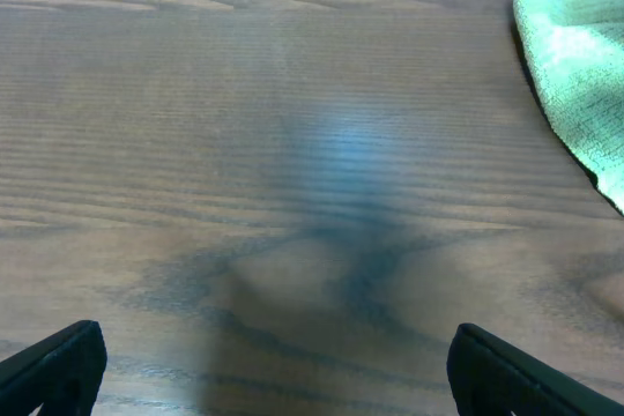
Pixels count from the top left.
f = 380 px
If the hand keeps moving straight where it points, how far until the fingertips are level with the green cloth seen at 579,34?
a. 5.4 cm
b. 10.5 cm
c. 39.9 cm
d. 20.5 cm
d
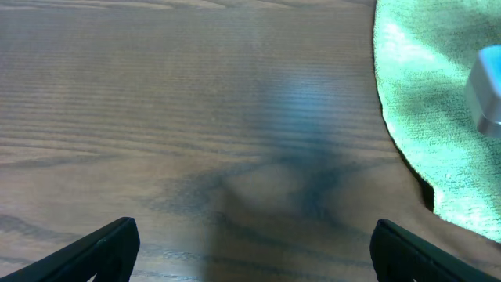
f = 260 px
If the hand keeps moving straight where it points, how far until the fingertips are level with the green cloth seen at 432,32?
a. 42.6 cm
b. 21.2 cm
b
